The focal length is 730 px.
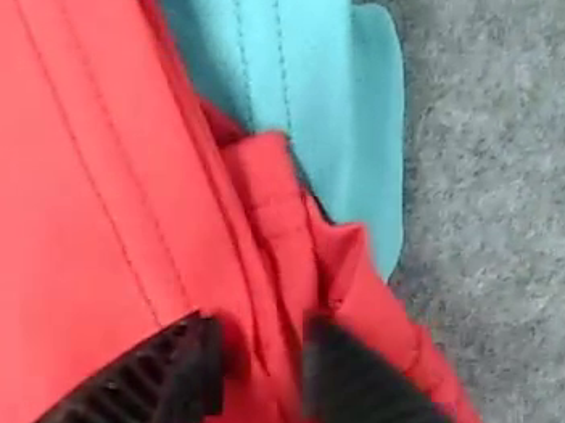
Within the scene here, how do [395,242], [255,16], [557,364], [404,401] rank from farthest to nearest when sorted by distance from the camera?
[557,364]
[395,242]
[255,16]
[404,401]

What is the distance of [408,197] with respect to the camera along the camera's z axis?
0.164 meters

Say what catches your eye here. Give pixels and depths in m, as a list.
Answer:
- teal shirt [293,7]: 0.128 m

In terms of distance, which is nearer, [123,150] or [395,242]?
[123,150]

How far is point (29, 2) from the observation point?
0.122m

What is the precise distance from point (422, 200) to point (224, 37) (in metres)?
0.060

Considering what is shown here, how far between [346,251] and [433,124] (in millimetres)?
44

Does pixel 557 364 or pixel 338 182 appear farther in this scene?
pixel 557 364

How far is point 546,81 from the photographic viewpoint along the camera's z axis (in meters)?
0.160

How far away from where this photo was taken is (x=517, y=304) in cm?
17.4

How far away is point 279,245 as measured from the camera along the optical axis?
13.0cm

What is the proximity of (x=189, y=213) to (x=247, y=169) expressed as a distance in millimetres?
14

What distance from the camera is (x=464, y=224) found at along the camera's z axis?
0.167 metres

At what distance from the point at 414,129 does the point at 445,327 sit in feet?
0.158

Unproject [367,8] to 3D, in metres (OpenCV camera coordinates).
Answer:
(0.016, -0.038, 0.139)

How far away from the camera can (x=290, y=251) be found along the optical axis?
0.429ft

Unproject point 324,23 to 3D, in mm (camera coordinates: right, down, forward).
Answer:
(7, -33, 129)

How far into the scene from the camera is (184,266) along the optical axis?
0.417ft
